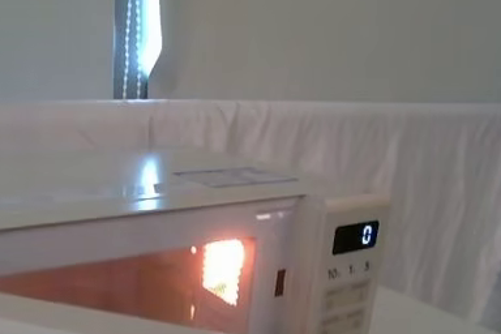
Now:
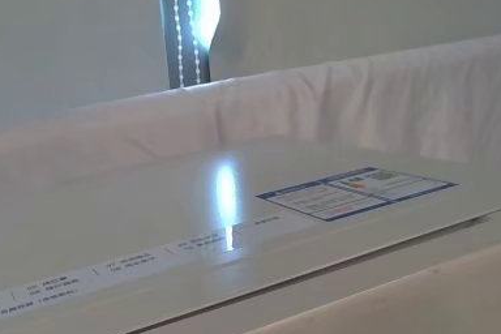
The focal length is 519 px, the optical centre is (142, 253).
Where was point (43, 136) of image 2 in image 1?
[14, 117]
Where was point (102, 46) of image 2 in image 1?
[61, 58]
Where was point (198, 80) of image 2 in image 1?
[138, 97]
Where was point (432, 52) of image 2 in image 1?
[316, 106]
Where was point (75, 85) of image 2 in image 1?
[34, 86]
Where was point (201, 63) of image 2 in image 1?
[141, 85]
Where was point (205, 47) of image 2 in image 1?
[146, 74]
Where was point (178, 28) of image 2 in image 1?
[126, 54]
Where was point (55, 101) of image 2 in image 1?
[15, 96]
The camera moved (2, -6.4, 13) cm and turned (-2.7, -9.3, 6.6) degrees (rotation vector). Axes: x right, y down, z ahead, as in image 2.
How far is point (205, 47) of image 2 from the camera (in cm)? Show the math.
Same point in image 1: (146, 74)
Lens distortion: small
With the camera's turn undone = (146, 74) rotated by (2.7, 9.3, -6.6) degrees = (209, 40)
Shift in y = 40 − 47 = -7 px, too small to triangulate
Depth by eye ≈ 73.1 cm
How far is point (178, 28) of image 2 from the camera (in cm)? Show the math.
Same point in image 1: (126, 54)
Lens distortion: small
With the camera's turn undone = (126, 54) rotated by (2.7, 9.3, -6.6) degrees = (186, 23)
Shift in x = 186 − 178 = 8 px, too small to triangulate
Depth by eye ≈ 71.2 cm
